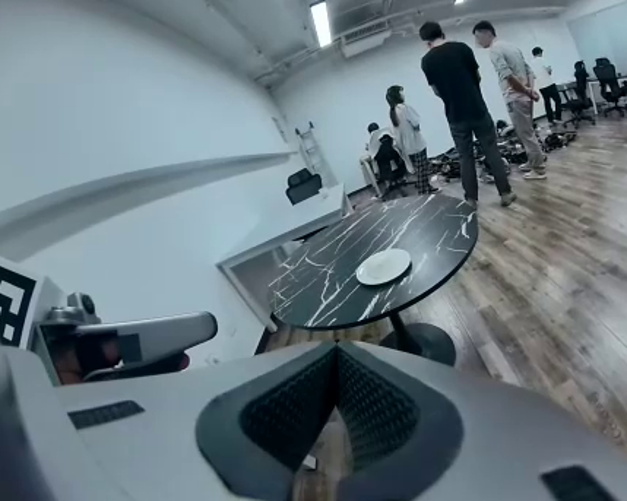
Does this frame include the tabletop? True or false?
True.
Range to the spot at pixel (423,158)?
Around 2.54 meters.
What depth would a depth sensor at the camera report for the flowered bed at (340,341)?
I don't see the flowered bed anywhere in the frame.
